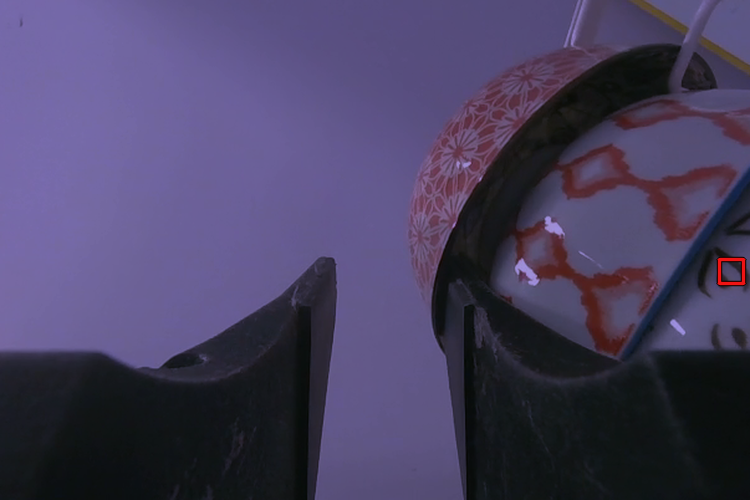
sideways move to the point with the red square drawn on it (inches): right 2.3
